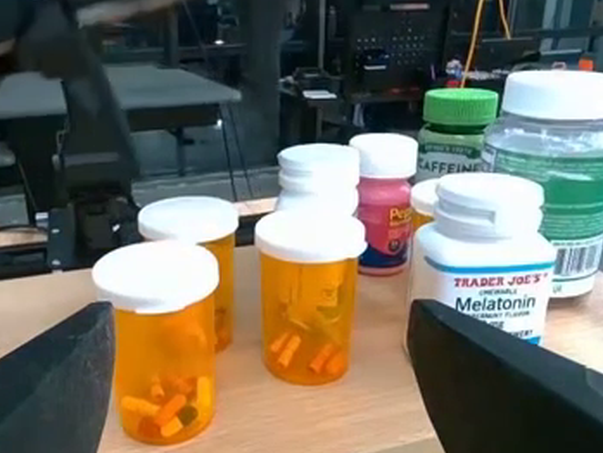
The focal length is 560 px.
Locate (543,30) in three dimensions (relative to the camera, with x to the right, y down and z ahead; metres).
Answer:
(1.575, -1.300, 3.959)

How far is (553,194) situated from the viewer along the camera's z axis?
0.948ft

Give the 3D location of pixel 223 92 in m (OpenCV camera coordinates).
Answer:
(-0.160, -0.271, 1.122)

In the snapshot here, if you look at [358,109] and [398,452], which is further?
[358,109]

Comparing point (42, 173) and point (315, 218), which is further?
point (42, 173)

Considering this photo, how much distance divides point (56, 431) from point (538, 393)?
0.063 meters

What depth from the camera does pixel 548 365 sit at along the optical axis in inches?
3.19

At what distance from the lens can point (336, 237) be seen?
226 mm

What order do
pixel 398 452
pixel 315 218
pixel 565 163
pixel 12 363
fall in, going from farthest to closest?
pixel 565 163, pixel 315 218, pixel 398 452, pixel 12 363

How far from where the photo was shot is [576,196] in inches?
11.37

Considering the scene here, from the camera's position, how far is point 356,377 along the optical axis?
251 millimetres

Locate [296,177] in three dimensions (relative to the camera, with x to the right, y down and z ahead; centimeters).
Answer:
(-0.3, -2.4, 27.4)

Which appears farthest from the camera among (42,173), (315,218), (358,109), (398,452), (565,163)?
(358,109)

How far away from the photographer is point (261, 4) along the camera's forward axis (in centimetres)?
28.0

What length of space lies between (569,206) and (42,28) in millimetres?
263

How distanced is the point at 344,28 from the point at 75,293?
219.6cm

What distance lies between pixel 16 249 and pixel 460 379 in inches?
27.17

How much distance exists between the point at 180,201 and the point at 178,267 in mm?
80

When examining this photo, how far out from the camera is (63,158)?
0.596 meters

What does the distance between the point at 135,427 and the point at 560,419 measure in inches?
6.72

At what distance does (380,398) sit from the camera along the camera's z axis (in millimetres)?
239

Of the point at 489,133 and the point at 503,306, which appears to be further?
the point at 489,133

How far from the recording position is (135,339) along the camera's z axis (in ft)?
0.608
